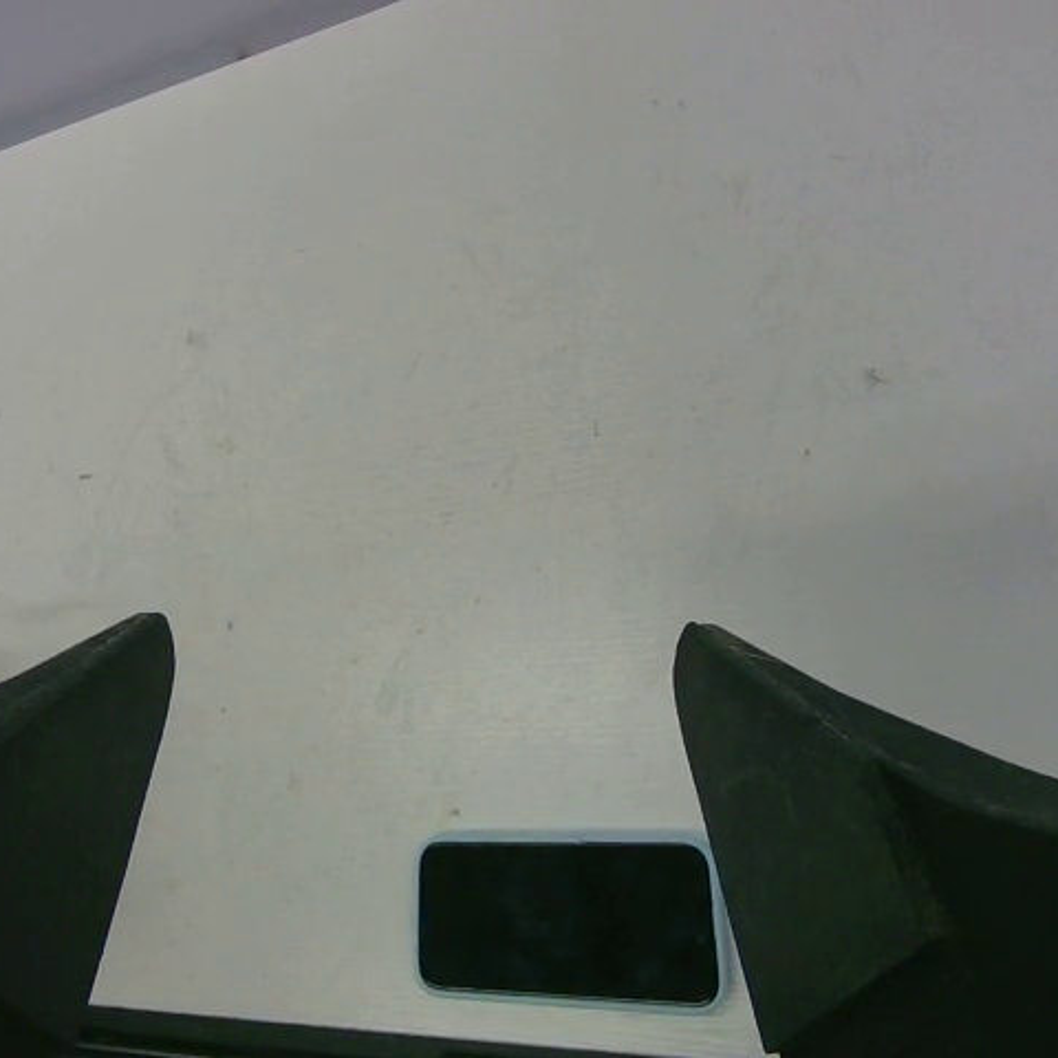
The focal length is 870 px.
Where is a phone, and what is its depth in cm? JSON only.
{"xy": [589, 915], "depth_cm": 41.5}
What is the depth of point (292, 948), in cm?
47.2
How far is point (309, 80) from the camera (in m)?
0.675
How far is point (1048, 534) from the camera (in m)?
0.392
